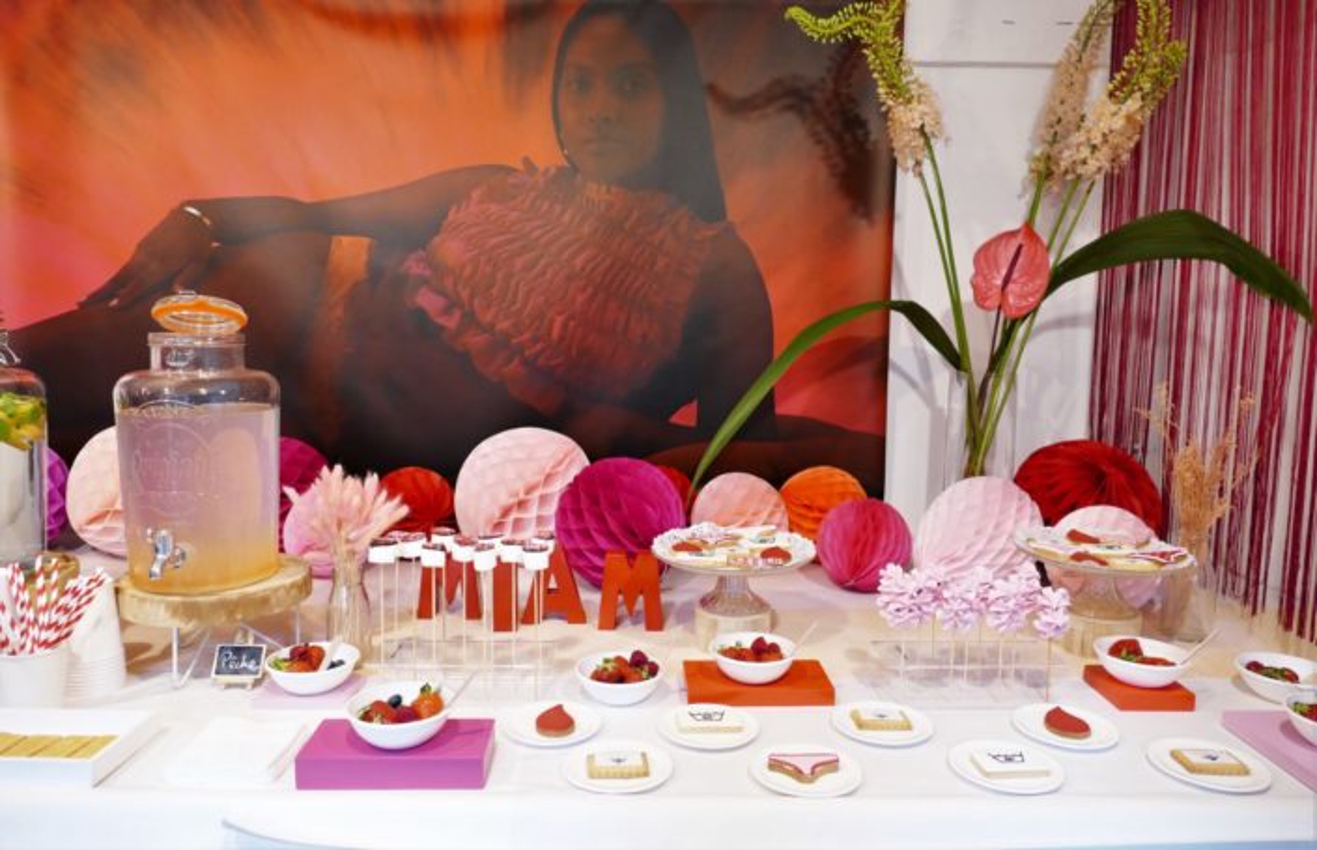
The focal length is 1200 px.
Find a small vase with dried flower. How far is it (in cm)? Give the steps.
Pixel: (1198, 514)
Opposite edges: (1187, 639), (1241, 398)
Size in pixels = sqrt((1241 - 1187)**2 + (639 - 398)**2) = 247 px
Actual size ~ 35.1 cm
Depth = focal length * actual size / size in pixels = 1200 * 35.1 / 247 = 170.5 cm
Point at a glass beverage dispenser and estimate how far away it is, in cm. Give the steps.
Pixel: (197, 453)
Opposite edges: (189, 292), (200, 591)
Size in pixels = sqrt((200 - 189)**2 + (591 - 292)**2) = 299 px
Actual size ~ 39.5 cm
Depth = focal length * actual size / size in pixels = 1200 * 39.5 / 299 = 158.5 cm
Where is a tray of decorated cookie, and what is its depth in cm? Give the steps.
Pixel: (1103, 550)
Opposite edges: (1015, 540), (1192, 561)
Size in pixels = sqrt((1192 - 1015)**2 + (561 - 540)**2) = 178 px
Actual size ~ 25.0 cm
Depth = focal length * actual size / size in pixels = 1200 * 25.0 / 178 = 168.5 cm
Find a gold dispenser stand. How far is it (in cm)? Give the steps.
Pixel: (217, 608)
Opposite edges: (120, 615), (309, 591)
Size in pixels = sqrt((309 - 120)**2 + (615 - 591)**2) = 191 px
Actual size ~ 24.2 cm
Depth = focal length * actual size / size in pixels = 1200 * 24.2 / 191 = 152.0 cm
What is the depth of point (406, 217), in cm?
211.5
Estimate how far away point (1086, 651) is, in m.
1.670
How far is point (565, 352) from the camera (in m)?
2.139
